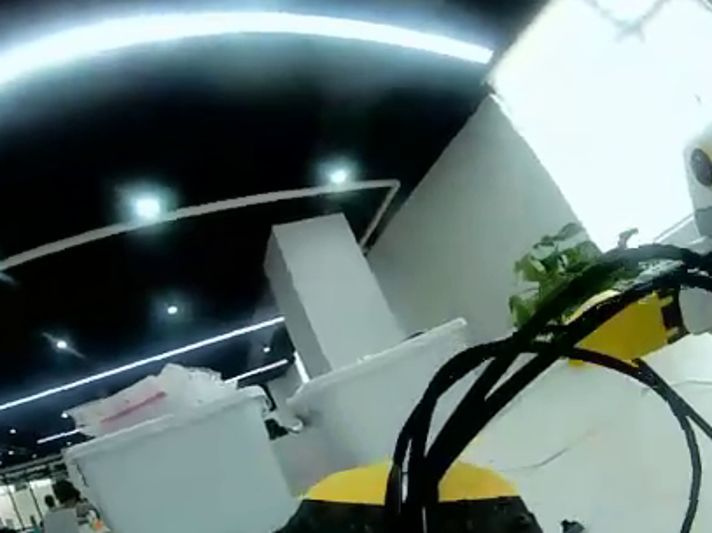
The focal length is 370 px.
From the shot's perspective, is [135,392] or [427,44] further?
[427,44]

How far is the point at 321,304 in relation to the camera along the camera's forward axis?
3.098 m

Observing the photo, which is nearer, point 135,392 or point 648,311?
point 648,311

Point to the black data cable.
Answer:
(515, 353)

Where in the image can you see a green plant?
(557, 268)

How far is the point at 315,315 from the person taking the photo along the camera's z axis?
9.947 feet

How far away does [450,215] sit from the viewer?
11.343 ft

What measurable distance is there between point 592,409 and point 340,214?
11.199 feet

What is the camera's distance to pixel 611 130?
1.917 metres

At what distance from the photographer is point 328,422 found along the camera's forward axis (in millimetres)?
664

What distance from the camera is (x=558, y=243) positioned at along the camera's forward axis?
2.892 feet

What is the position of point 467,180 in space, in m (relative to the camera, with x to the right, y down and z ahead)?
(0.993, -0.784, 3.164)

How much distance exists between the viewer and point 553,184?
240.1 centimetres

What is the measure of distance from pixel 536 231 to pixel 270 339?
164.12 inches

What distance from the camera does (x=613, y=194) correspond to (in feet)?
6.648

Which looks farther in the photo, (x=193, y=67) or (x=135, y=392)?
(x=193, y=67)

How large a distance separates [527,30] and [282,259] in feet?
9.298

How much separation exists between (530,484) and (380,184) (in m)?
3.472

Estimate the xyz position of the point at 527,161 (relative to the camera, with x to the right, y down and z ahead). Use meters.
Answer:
(1.302, -0.835, 2.561)
